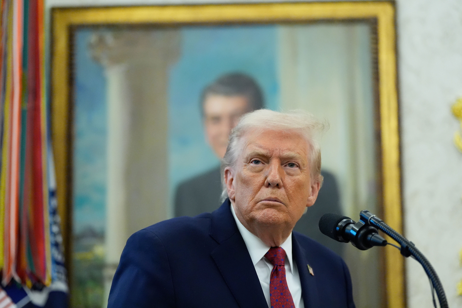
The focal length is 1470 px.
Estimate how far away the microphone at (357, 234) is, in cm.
262.0
